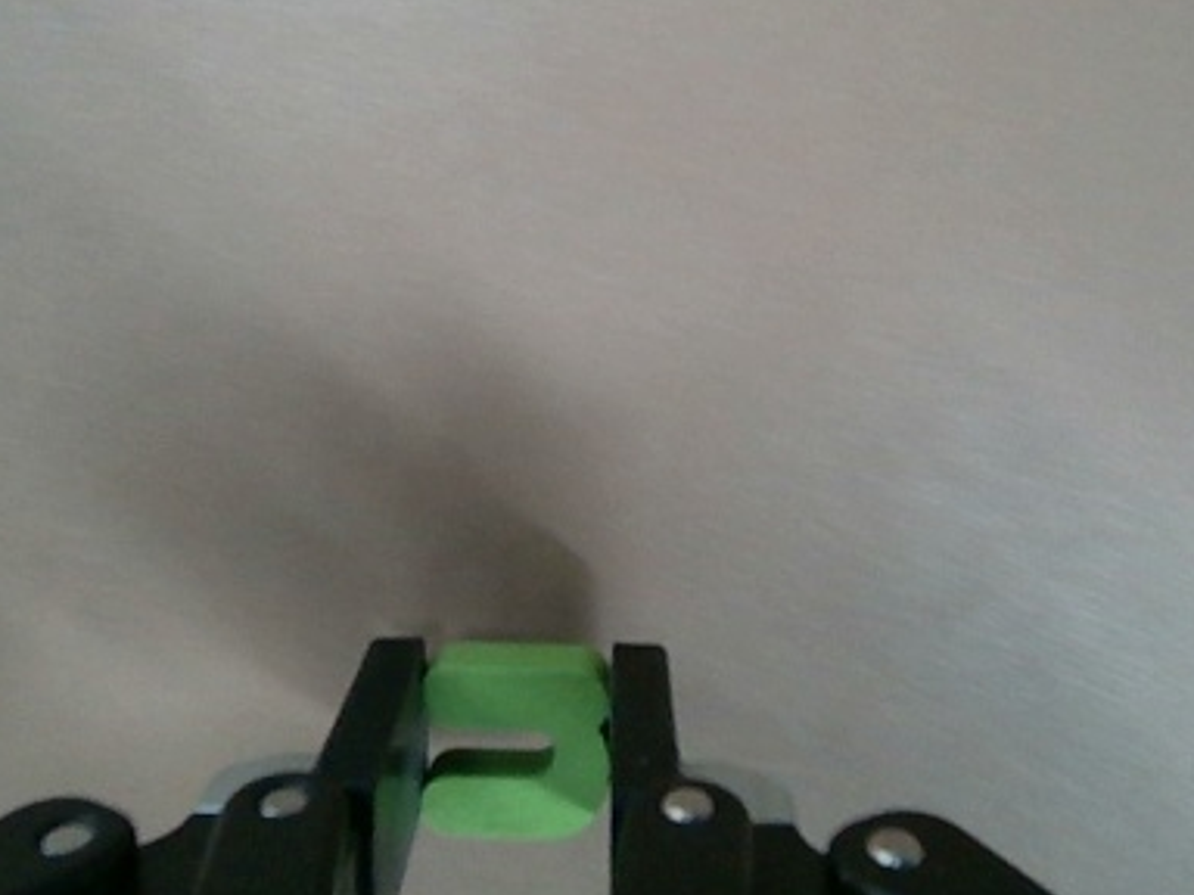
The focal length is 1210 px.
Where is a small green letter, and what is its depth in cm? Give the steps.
Location: (489, 685)
Endpoints: (516, 644), (516, 837)
Size in pixels = 837 - 644 = 193 px
Actual size ~ 2.4 cm
Depth = focal length * actual size / size in pixels = 1210 * 2.4 / 193 = 15.0 cm
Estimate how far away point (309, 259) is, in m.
0.162
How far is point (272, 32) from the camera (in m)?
0.159
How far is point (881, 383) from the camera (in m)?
0.169
